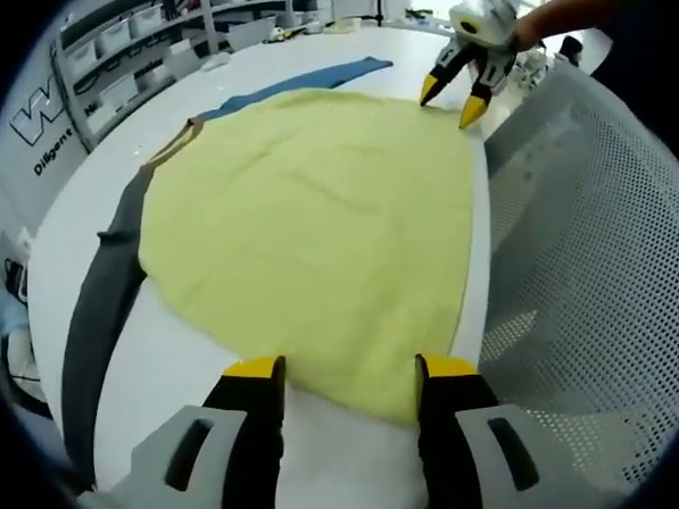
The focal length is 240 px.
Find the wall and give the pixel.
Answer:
[19, 163]

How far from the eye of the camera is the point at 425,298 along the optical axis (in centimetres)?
15.0

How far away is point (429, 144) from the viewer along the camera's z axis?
23.8 centimetres

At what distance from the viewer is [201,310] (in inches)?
6.05

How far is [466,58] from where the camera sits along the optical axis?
0.220 m

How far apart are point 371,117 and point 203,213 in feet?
0.761

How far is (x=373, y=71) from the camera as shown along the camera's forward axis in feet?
1.344

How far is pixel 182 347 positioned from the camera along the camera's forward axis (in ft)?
0.458

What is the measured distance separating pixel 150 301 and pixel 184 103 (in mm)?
559

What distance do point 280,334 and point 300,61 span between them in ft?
2.233

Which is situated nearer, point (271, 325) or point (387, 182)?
point (271, 325)

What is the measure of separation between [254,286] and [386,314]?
0.091 m

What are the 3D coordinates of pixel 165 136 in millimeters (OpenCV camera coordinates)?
(-337, -219, 332)

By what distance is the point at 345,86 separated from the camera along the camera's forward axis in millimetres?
351

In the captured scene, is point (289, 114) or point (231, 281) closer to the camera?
point (231, 281)

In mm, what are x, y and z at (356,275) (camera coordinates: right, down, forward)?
(11, 14, 161)

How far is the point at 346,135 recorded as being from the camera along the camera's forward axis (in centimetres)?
25.2

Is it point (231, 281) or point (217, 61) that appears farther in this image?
point (217, 61)
